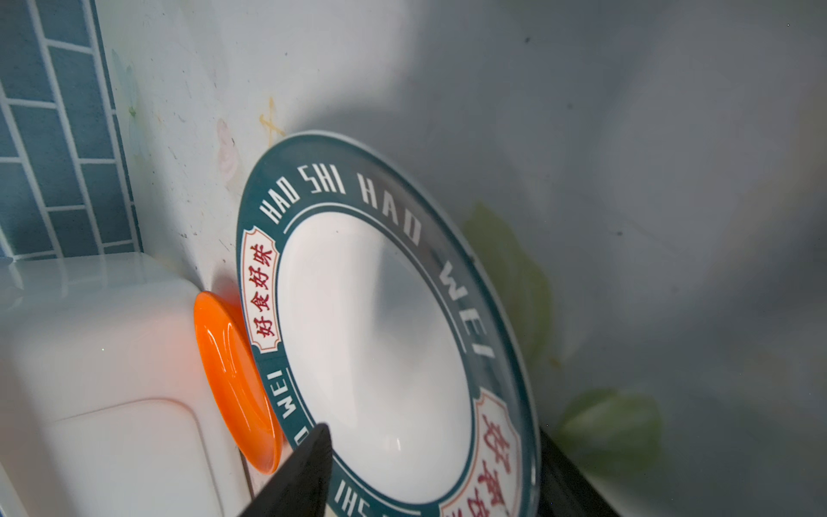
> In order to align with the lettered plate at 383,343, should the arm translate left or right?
Easy: left.
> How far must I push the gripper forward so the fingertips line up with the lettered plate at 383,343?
3.3 centimetres.
